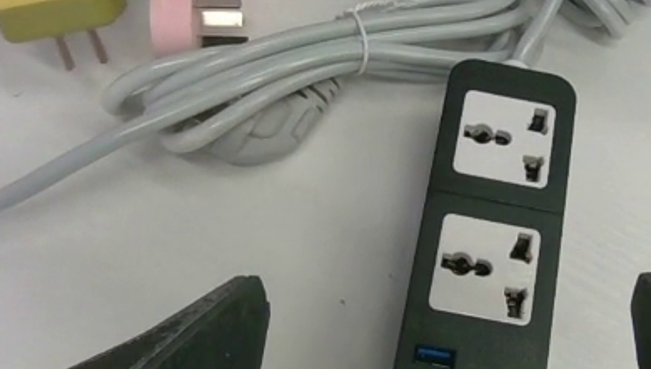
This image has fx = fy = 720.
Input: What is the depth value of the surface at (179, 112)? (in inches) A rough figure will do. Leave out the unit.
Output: 10
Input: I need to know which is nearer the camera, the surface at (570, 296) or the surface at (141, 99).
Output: surface at (570, 296)
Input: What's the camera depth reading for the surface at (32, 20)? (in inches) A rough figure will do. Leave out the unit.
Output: 11
